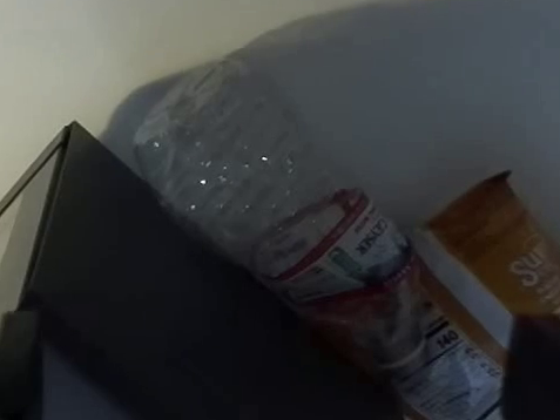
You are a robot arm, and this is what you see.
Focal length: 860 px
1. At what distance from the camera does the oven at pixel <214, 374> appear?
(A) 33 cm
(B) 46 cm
A
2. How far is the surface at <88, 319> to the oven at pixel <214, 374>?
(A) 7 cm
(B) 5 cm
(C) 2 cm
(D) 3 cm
A
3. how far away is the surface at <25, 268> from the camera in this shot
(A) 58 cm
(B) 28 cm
B
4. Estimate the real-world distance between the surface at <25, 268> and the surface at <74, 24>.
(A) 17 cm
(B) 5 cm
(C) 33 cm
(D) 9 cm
A
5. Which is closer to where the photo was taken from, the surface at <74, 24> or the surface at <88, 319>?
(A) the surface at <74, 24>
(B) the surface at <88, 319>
B
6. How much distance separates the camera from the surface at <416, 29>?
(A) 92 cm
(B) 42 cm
B
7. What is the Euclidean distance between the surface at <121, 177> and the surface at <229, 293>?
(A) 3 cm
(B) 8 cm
B
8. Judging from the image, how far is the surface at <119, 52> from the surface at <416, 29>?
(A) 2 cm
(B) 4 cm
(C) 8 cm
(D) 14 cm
D
